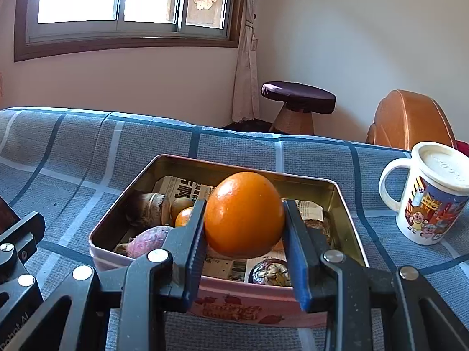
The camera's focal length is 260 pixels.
Q: Which is nearer to us in this shot, the mug or the orange?
A: the orange
Q: Could a parallel gripper set to 5 centimeters close around the orange?
A: yes
